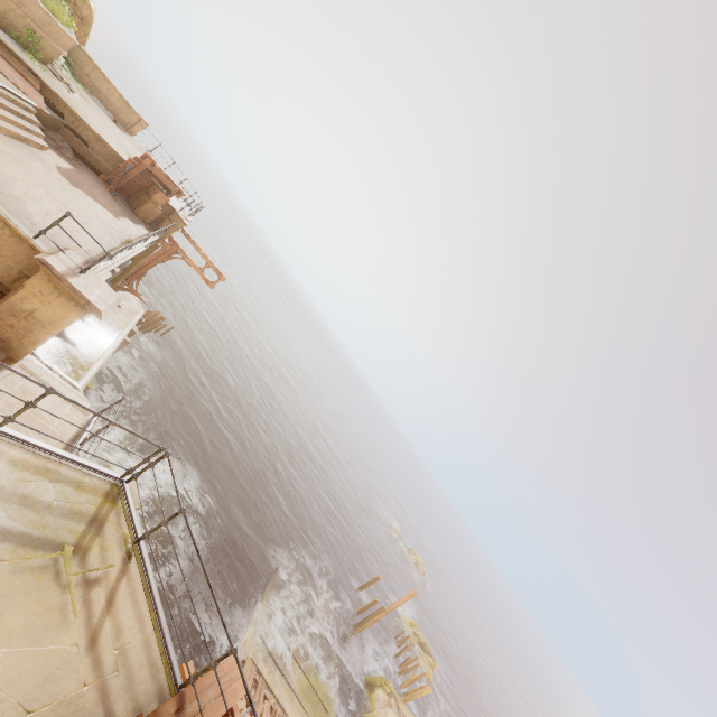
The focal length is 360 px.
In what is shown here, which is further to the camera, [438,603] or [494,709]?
[438,603]

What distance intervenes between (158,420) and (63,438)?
15.6 meters

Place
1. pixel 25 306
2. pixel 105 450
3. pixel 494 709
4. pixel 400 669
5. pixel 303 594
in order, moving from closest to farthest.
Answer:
pixel 25 306 < pixel 105 450 < pixel 303 594 < pixel 400 669 < pixel 494 709

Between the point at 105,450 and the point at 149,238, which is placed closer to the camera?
the point at 149,238

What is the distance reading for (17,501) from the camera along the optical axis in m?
4.82

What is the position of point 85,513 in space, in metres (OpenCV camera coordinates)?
(-4.25, 2.42, 5.58)

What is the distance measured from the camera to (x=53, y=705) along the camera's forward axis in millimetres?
3879

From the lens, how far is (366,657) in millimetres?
27859

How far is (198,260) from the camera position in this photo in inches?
2436

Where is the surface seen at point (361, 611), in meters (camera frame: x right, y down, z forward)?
(0.22, 20.11, 28.53)

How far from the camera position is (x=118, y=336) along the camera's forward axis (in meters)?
19.8

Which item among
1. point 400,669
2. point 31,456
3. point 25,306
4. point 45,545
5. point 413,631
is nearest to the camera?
point 45,545

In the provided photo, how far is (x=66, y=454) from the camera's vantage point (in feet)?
19.2

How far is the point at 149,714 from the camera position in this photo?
4.54 meters

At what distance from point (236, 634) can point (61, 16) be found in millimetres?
25185

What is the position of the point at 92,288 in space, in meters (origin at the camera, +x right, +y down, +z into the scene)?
(-6.27, -1.65, 8.45)

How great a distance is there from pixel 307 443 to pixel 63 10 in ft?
150

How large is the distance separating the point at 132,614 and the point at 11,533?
2012 millimetres

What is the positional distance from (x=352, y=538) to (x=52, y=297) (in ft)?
137

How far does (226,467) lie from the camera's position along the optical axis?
26766 millimetres

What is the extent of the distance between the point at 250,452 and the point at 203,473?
339 inches

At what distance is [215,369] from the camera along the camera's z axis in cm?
3719

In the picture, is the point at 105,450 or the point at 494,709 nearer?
the point at 105,450
